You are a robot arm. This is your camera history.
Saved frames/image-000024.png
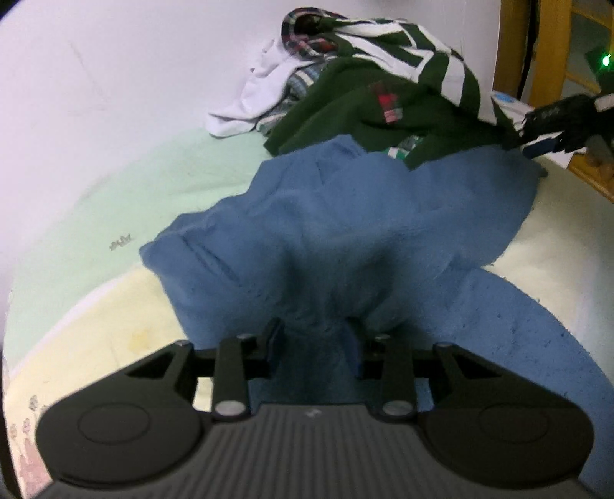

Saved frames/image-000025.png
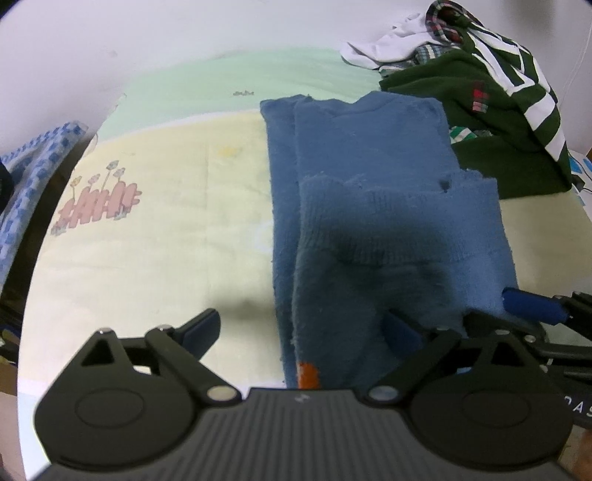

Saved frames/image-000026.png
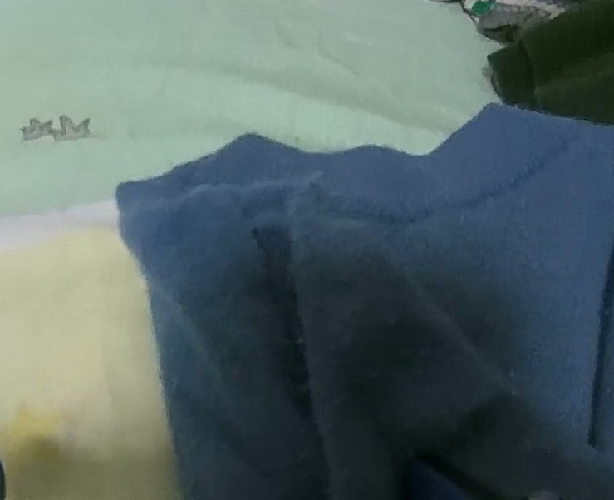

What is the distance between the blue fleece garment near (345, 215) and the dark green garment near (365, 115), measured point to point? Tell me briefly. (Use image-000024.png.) Best guess: 0.139 metres.
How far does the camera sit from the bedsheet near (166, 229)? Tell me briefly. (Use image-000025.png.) About 0.220 metres.
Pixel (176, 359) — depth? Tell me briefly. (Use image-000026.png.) That's 0.153 metres.
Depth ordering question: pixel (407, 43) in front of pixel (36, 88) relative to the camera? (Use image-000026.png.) No
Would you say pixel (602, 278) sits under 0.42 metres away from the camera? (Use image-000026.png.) Yes
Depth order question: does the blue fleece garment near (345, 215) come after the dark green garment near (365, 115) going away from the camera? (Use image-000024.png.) No
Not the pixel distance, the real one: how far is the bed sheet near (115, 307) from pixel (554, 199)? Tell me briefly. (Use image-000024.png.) Looks like 0.473 metres.
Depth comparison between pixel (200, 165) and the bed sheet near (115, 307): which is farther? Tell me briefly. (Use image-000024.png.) Pixel (200, 165) lies farther out.
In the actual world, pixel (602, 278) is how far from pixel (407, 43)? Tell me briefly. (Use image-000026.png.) Roughly 0.177 metres in a straight line.
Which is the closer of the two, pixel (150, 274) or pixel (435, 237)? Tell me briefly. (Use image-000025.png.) Pretty sure it's pixel (435, 237).
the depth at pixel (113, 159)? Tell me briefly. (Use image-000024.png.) Estimated at 0.336 metres.
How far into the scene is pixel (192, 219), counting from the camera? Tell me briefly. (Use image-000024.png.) Roughly 0.250 metres.
